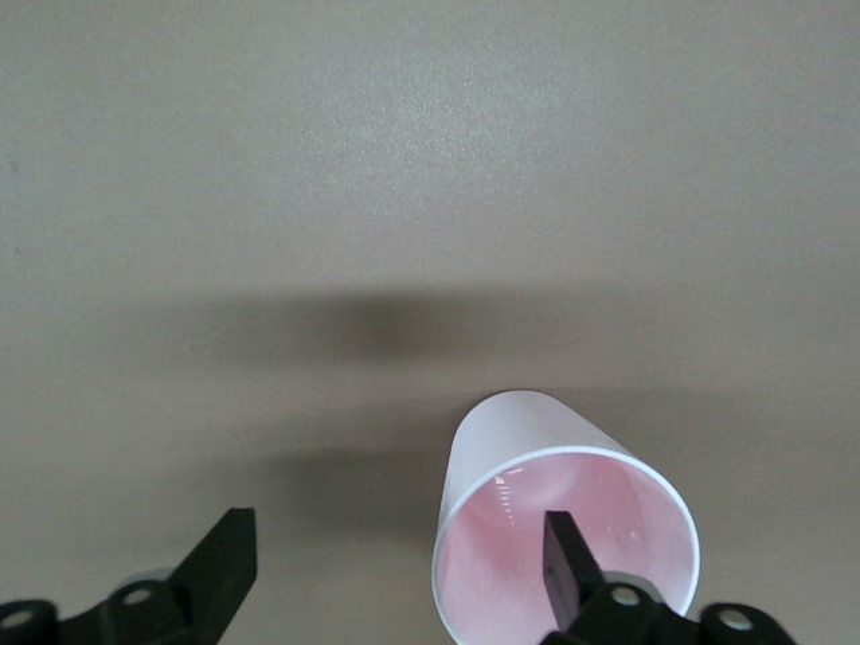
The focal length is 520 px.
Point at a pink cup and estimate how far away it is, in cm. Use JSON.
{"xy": [527, 457], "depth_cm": 14.0}
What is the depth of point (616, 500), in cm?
18.7
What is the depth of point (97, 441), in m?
0.21
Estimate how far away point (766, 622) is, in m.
0.10
